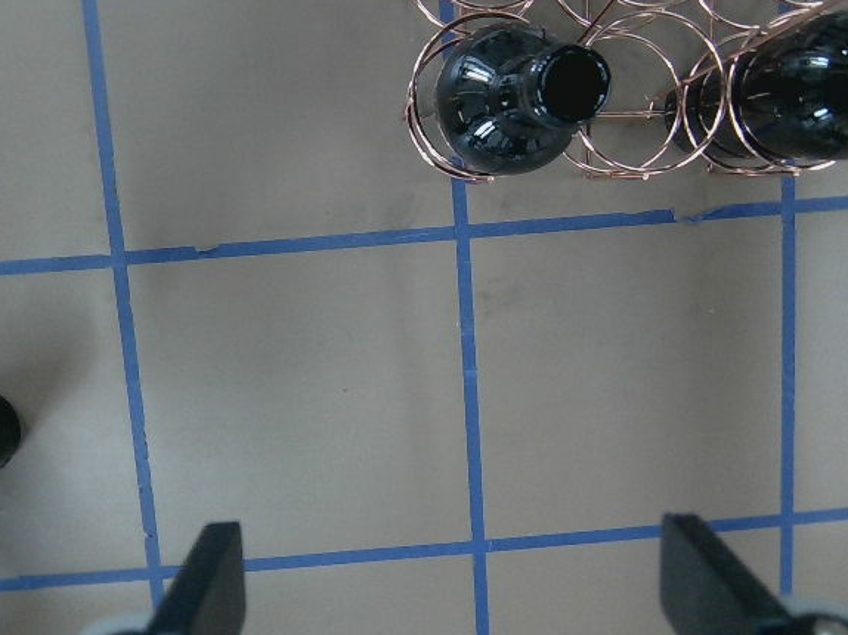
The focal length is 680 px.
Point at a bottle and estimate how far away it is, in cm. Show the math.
Location: (492, 89)
Endpoints: (488, 174), (544, 32)
Size in the image = sqrt((544 - 488)^2 + (174 - 32)^2) = 153 px
Real size ≈ 6.9 cm
Depth = focal length * real size / size in the image = 680 * 6.9 / 153 = 30.7 cm
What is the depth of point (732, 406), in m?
0.508
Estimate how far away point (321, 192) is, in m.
0.479
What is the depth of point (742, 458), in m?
0.513
